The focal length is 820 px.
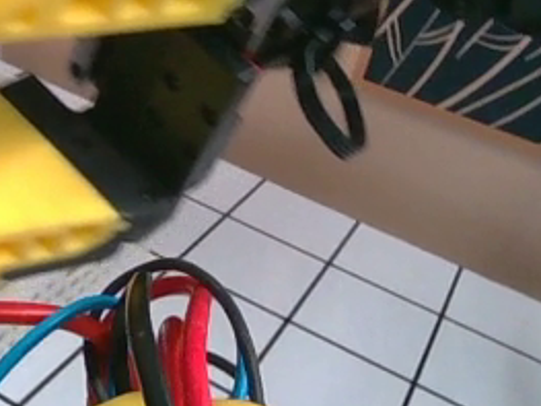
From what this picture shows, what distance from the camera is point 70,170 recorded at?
9.20 inches

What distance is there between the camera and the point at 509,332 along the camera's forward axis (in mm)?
700

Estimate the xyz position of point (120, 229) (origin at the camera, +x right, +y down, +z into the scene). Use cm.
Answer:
(-4.4, 0.8, 23.6)

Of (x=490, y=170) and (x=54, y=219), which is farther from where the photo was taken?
(x=490, y=170)

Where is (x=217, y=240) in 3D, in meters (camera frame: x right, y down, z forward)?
(-0.047, 0.031, 0.701)

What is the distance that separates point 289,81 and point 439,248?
22.5 cm

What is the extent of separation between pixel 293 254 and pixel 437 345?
0.139 metres

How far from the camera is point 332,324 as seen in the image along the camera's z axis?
64.1 centimetres

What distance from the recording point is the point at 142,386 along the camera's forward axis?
0.082 m

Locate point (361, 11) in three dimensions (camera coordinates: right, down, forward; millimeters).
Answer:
(29, -63, 269)

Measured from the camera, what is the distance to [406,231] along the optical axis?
85.1 centimetres

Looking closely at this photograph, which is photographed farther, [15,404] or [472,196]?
[472,196]

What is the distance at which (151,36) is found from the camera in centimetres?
22.8

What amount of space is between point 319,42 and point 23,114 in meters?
0.093

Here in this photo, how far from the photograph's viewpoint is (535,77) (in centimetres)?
75.4

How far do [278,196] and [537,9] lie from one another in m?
0.532

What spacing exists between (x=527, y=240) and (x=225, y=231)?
0.984ft

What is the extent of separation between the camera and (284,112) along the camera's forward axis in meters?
0.850

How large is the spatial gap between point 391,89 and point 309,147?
0.106 m

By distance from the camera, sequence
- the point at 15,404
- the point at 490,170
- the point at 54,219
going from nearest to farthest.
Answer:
the point at 54,219 < the point at 15,404 < the point at 490,170

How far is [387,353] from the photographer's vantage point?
2.071ft

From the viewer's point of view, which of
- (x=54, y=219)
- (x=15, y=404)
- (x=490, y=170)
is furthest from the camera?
(x=490, y=170)

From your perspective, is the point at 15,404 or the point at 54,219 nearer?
the point at 54,219
